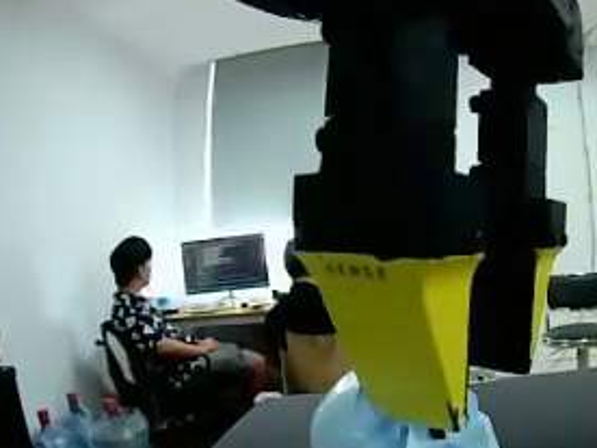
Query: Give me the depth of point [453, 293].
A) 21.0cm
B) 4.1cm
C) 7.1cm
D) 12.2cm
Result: C) 7.1cm
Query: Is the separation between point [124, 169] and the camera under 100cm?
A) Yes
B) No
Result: B) No
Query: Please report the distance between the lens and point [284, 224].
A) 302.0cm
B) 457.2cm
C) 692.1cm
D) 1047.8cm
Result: A) 302.0cm
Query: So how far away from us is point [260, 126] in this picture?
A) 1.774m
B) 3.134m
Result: B) 3.134m
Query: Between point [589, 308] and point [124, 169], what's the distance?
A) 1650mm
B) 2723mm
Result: B) 2723mm
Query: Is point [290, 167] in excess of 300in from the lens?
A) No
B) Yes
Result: A) No
